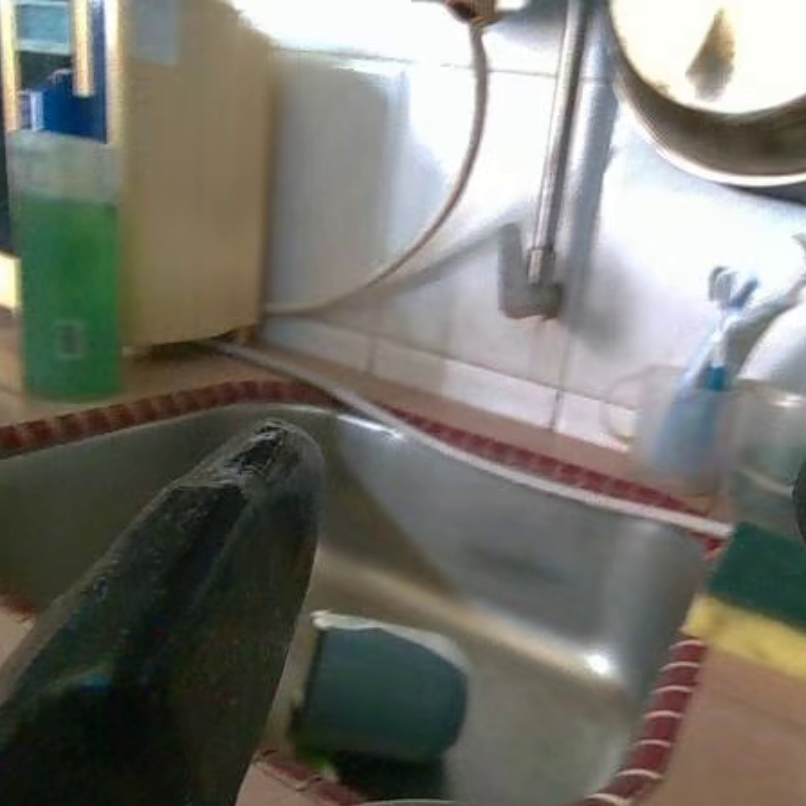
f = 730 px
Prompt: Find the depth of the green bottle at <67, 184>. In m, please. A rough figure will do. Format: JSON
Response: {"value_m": 0.45}

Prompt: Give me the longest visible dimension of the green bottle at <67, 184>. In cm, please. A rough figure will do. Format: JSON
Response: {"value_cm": 17}

